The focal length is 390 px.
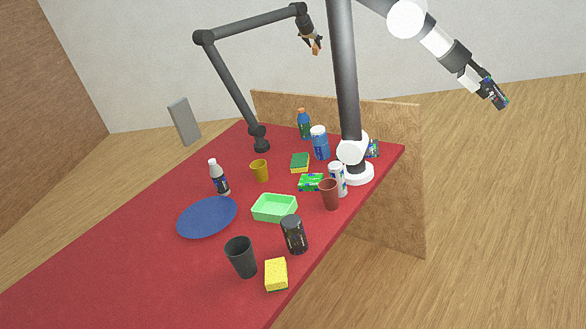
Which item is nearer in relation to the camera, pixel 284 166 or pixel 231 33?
pixel 231 33

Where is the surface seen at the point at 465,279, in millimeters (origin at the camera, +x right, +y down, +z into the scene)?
(877, 582, 1961)

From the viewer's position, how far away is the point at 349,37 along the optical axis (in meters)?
1.156

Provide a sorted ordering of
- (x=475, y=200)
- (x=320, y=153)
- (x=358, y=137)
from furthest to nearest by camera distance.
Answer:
(x=475, y=200) > (x=320, y=153) > (x=358, y=137)

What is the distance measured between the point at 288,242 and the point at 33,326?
0.839 m

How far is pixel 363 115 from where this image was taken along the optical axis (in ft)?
5.897

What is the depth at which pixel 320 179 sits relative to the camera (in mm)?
1467

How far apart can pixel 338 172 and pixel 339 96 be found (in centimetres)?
25.5

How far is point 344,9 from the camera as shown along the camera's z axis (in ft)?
3.638

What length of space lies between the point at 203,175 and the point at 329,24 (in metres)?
0.905

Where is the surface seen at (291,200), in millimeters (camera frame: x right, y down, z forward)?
(-6, 132, 1412)

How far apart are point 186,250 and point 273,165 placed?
52.8cm

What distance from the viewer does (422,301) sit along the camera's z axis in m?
1.911

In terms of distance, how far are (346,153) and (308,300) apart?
1032mm

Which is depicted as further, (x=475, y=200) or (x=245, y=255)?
(x=475, y=200)

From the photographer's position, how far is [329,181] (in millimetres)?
1341

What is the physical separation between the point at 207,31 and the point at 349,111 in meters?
0.603

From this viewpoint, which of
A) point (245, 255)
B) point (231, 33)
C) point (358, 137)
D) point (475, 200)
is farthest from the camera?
point (475, 200)

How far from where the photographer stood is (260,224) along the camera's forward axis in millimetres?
1372

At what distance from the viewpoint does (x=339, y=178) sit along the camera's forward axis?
134.3 cm

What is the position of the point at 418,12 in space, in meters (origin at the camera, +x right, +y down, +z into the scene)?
(0.323, -0.392, 0.997)

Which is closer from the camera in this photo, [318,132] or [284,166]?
[318,132]

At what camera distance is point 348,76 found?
1.219 m
